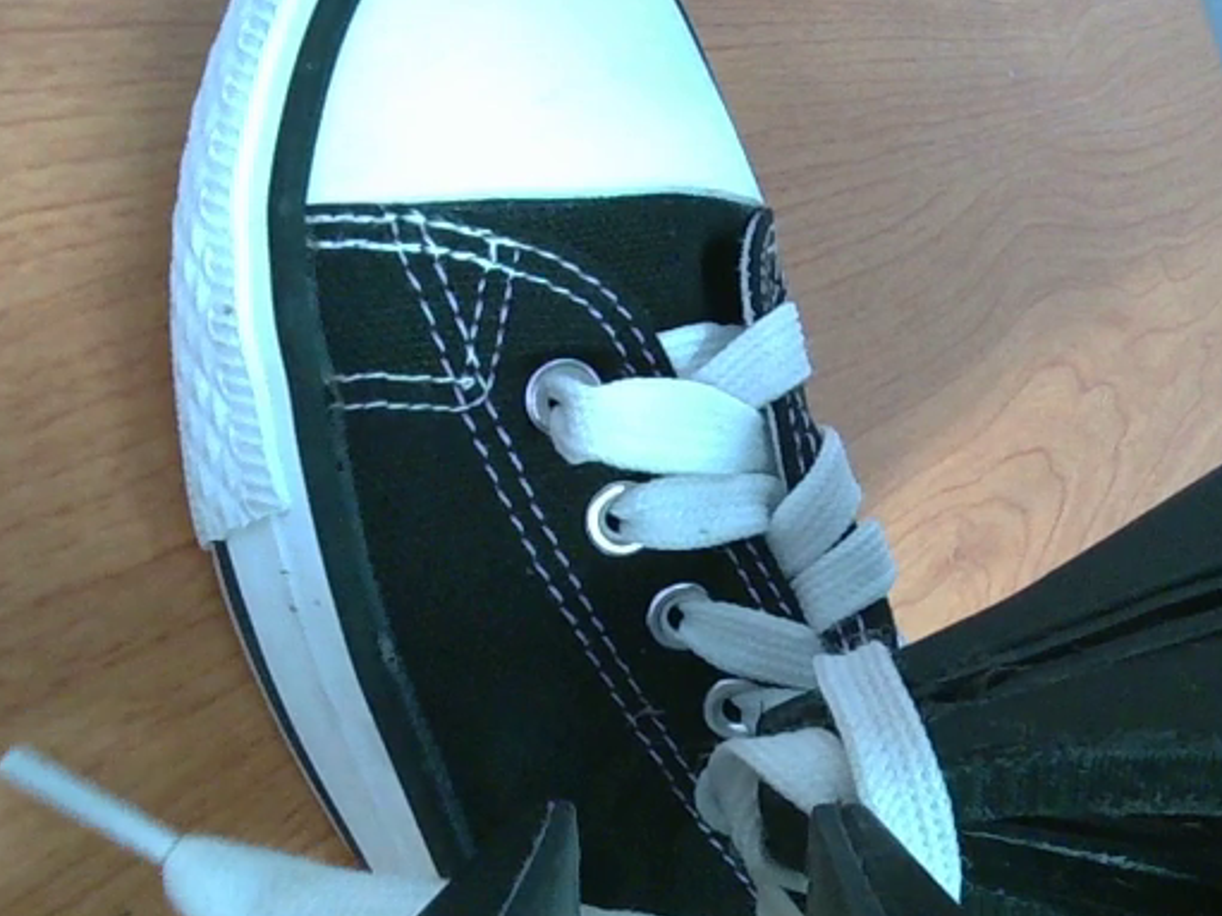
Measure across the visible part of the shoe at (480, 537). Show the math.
Actual size ≈ 7.5 cm
Opposite edges: (237, 623), (814, 421)
Size in pixels = √((814 − 237)² + (623 − 421)²) = 611 px
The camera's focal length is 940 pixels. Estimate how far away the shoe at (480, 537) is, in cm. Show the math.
Depth = focal length × actual size / size in pixels = 940 × 7.5 / 611 = 11.5 cm
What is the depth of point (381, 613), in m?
0.103
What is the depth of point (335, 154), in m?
0.103
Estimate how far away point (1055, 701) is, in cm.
9.0
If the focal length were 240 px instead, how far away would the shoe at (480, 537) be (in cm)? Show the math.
Depth = focal length × actual size / size in pixels = 240 × 7.5 / 611 = 2.9 cm
